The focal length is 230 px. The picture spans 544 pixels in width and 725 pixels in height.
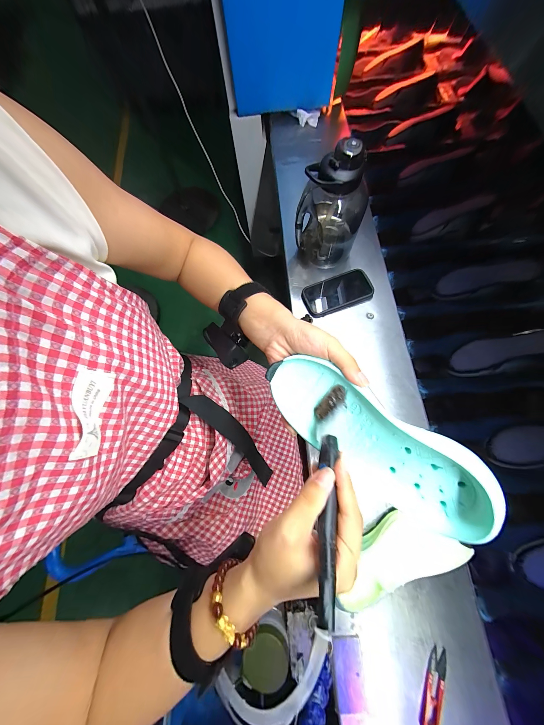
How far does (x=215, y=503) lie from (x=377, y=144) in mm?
1117

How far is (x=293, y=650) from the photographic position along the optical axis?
0.41 metres

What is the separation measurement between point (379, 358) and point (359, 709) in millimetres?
547

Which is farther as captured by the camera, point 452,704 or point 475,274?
point 475,274

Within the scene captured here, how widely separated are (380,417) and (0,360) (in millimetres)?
269

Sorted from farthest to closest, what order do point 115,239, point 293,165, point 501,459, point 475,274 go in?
1. point 293,165
2. point 475,274
3. point 501,459
4. point 115,239

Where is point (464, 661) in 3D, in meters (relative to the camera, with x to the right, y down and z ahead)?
(0.290, 0.451, 0.351)

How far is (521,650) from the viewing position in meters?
0.41

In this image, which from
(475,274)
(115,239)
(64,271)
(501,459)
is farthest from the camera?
(475,274)

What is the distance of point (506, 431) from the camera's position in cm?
46.9

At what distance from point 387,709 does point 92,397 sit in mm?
589

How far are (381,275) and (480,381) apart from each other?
1.059 ft

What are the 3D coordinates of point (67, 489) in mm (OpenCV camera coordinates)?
(-147, 91, 168)

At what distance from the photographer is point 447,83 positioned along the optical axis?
29.01 inches

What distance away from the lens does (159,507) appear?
12.58 inches

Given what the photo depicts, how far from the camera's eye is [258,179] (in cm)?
92.9

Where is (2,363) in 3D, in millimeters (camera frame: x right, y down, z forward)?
(-144, 1, 125)

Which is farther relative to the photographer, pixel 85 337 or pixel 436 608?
pixel 436 608

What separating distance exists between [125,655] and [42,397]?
223 mm

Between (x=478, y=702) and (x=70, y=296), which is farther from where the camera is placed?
(x=478, y=702)

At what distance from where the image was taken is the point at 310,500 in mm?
172

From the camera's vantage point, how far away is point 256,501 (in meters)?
0.42

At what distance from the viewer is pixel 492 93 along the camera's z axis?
2.362ft
